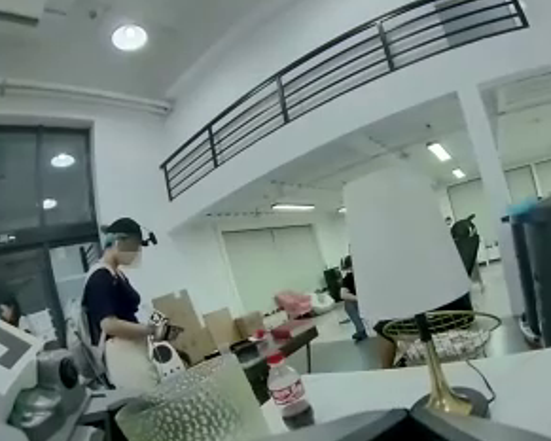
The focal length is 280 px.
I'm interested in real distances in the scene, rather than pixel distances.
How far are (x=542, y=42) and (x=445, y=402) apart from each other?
3210 mm

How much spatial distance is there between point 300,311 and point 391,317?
258.12 inches

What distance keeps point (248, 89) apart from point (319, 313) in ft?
15.53

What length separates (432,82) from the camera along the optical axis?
2504mm

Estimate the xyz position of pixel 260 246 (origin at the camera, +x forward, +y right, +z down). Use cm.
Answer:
(683.8, -35.1, 59.1)

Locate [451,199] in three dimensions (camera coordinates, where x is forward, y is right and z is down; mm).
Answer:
(5438, 3672, -589)

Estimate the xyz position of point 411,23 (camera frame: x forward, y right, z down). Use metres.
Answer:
(2.799, 1.285, -2.303)

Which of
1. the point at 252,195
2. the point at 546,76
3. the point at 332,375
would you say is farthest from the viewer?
the point at 252,195

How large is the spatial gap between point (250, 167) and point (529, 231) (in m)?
3.62

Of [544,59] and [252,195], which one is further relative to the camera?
[252,195]

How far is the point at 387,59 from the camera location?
2.96 metres

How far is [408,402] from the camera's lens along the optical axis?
40.2 centimetres

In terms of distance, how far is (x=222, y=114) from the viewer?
4.67 m

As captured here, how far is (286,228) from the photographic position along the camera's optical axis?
23.236ft

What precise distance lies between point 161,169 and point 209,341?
10.759 feet

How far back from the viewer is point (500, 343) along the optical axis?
5.639 ft

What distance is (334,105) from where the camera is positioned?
10.810 feet

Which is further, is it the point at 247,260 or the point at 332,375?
the point at 247,260

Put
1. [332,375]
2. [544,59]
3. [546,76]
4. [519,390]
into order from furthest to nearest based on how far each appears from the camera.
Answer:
[546,76]
[544,59]
[332,375]
[519,390]

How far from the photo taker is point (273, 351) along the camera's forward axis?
4.914 ft

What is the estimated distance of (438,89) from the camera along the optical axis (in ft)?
8.07

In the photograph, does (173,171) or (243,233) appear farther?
(243,233)

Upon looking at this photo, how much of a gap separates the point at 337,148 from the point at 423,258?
3.48 metres
